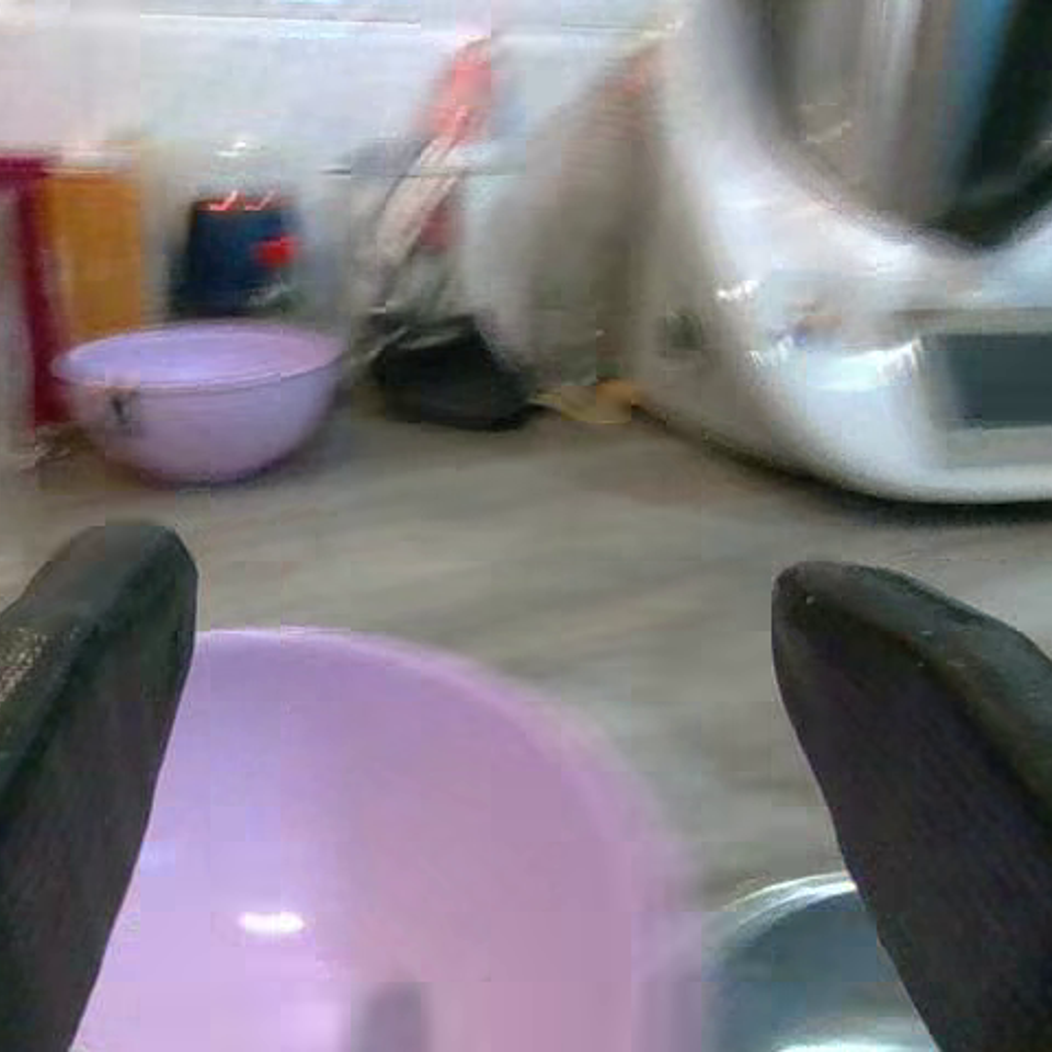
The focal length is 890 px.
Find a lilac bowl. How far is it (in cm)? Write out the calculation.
Pixel: (204, 399)
Opposite edges: (71, 403), (329, 403)
Span in pixels = 329 − 71 = 258 px
Real span ≈ 12.9 cm
Depth = focal length × real span / span in pixels = 890 × 12.9 / 258 = 44.5 cm
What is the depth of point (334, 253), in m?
0.586
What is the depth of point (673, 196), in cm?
46.9
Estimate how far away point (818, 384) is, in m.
0.419
